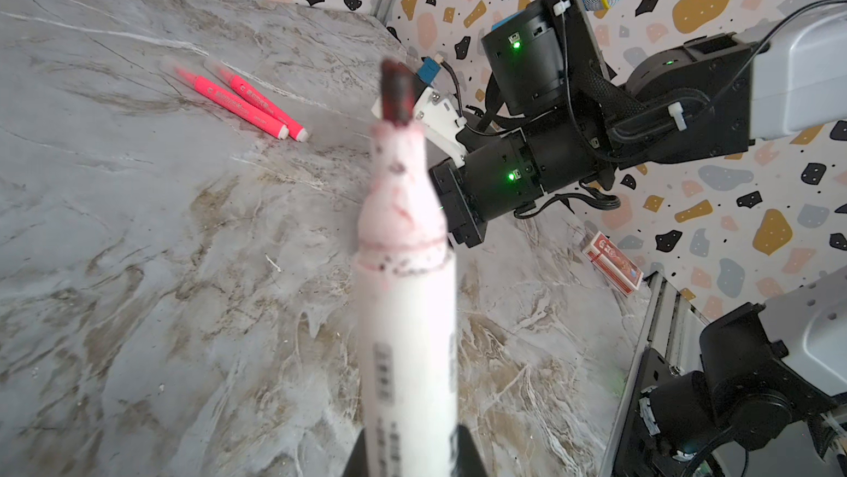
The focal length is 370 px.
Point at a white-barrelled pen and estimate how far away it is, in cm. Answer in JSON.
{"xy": [403, 471], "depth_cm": 5.6}
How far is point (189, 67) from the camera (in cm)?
39.6
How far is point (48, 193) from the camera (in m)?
0.253
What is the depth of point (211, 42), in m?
0.440
